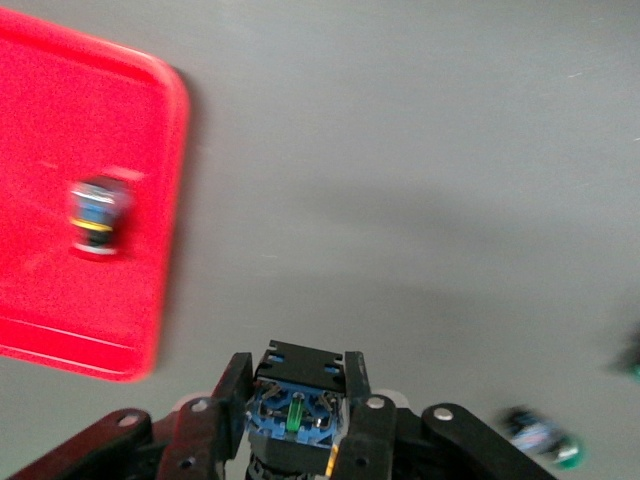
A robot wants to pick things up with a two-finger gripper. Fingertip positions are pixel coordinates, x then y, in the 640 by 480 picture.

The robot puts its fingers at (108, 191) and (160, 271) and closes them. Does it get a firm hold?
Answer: No

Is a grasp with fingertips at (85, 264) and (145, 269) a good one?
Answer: No

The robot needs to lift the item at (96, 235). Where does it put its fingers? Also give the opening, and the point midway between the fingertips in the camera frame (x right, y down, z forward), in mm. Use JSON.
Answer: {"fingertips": [[110, 170], [113, 257]], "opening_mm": 87, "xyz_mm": [-200, -27, 365]}

